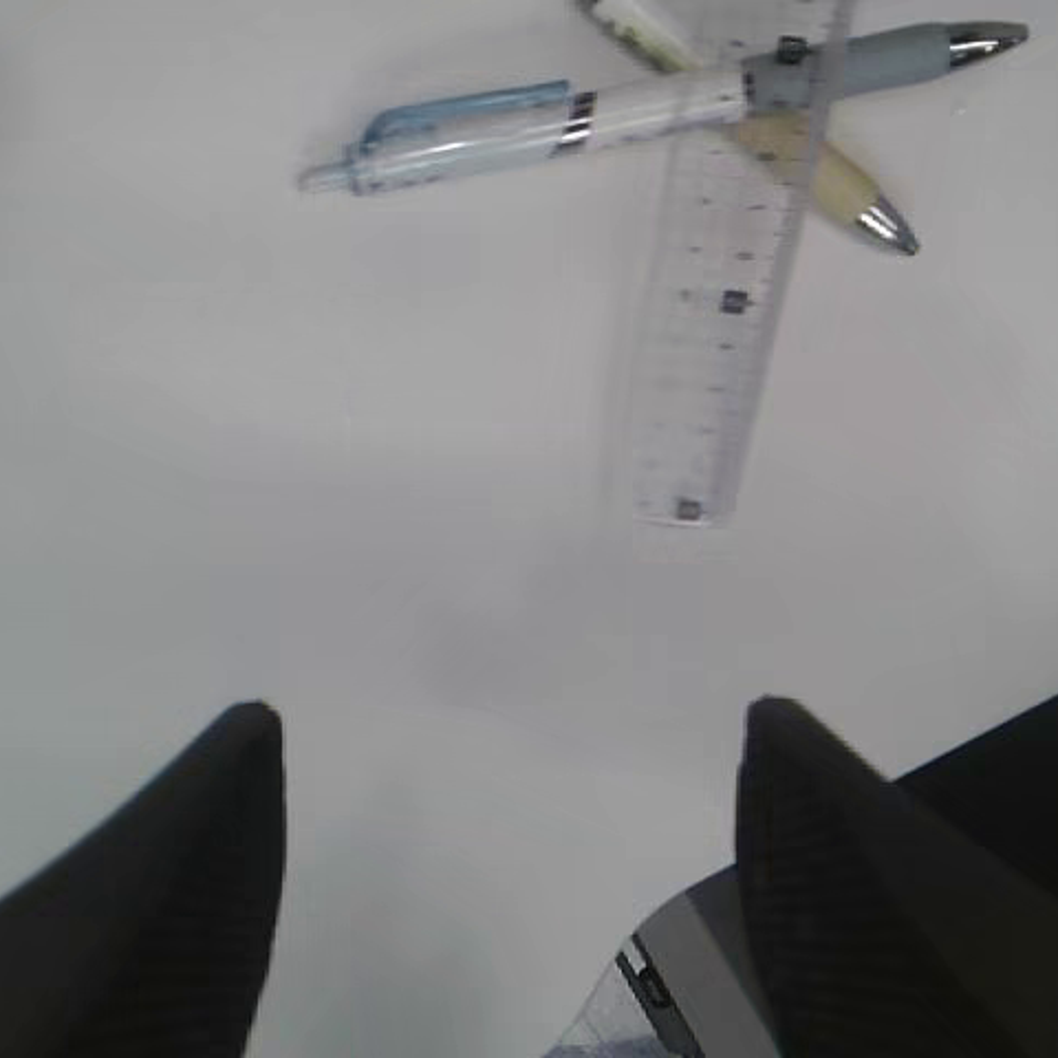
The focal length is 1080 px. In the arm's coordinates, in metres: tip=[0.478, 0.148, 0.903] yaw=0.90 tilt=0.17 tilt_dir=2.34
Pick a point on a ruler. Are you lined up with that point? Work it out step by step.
Ruler: pixel (728, 214)
Where the gripper would land: (492, 513)
Gap right in the image ≈ 0.052 m
Gap up in the image ≈ 0.068 m
Image right, in the arm's axes = (cos(yaw), sin(yaw)) = (cos(0.90), sin(0.90)) = (0.622, 0.783)
Image up, in the arm's axes = (-sin(yaw), cos(yaw)) = (-0.783, 0.622)
Move = gap right × image right + gap up × image up = 0.052 × (0.622, 0.783) + 0.068 × (-0.783, 0.622) = (-0.021, 0.083) m
Goal = tip + move = (0.478, 0.148) + (-0.021, 0.083) = (0.457, 0.231) m
Length of the move = √((-0.021)² + 0.083²) = 0.086 m
Lined up (within 0.02 m)? 0.086 ≥ 0.02, so no
